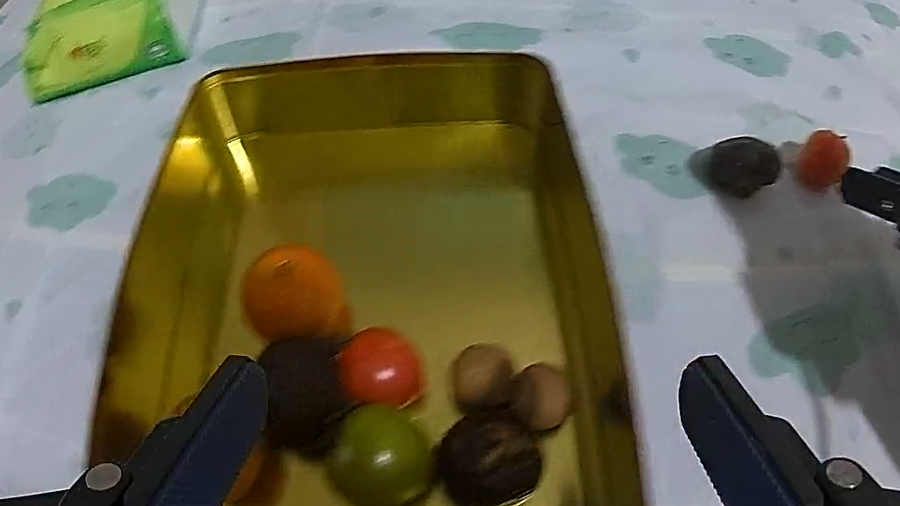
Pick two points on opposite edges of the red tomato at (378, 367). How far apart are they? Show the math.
True span ≈ 3.0 cm
Opposite edges: (338, 367), (422, 367)
Span in the image = 422 − 338 = 84 px
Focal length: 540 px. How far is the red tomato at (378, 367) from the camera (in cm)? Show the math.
Depth = focal length × true span / span in the image = 540 × 3.0 / 84 = 19.3 cm
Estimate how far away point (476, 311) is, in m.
0.224
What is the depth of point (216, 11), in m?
0.364
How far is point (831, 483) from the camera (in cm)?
6.2
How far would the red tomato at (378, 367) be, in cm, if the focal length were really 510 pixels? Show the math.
Depth = focal length × true span / span in the image = 510 × 3.0 / 84 = 18.2 cm
